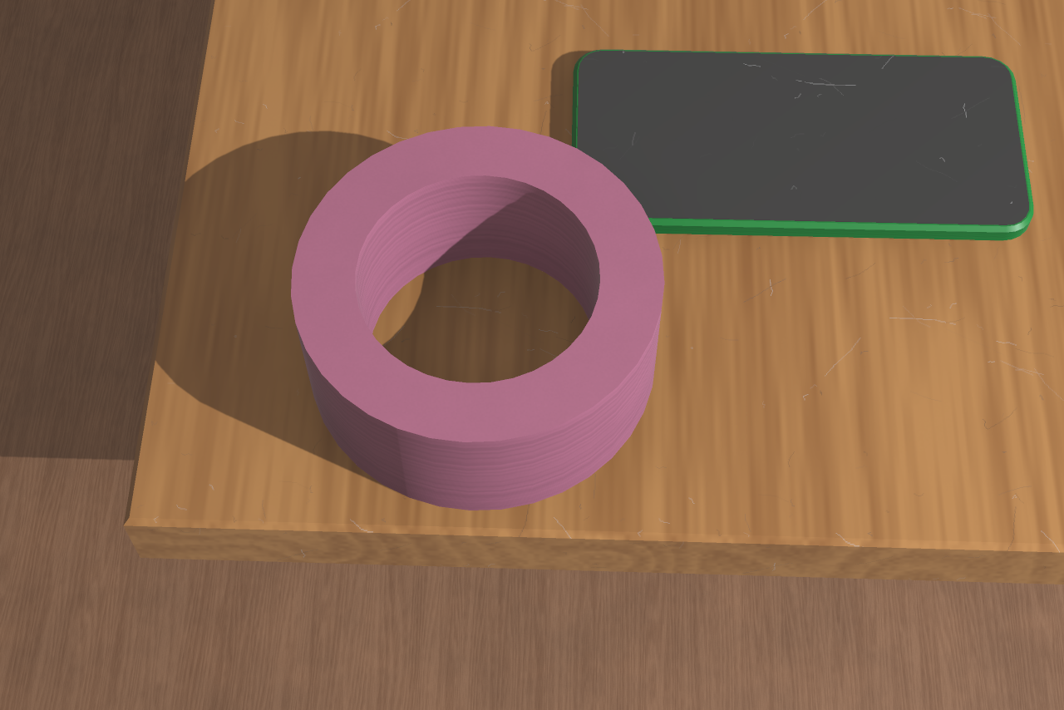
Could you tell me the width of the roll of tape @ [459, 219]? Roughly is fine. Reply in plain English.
The true width of the roll of tape @ [459, 219] is 11cm.

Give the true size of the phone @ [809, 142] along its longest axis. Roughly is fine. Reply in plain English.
At its longest, the phone @ [809, 142] measures roughly 16cm.

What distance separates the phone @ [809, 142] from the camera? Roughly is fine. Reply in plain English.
The camera depth at the phone @ [809, 142] is 60cm.

